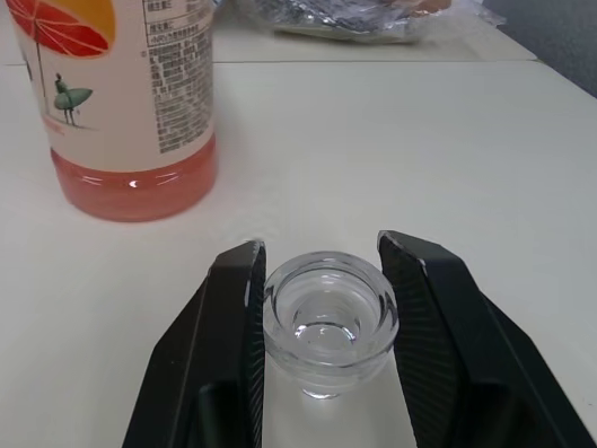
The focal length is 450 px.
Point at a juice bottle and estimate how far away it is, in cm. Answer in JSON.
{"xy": [128, 78], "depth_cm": 13.0}
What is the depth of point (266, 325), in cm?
8.4
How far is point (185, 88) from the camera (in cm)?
14.3
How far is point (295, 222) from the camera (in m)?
0.169
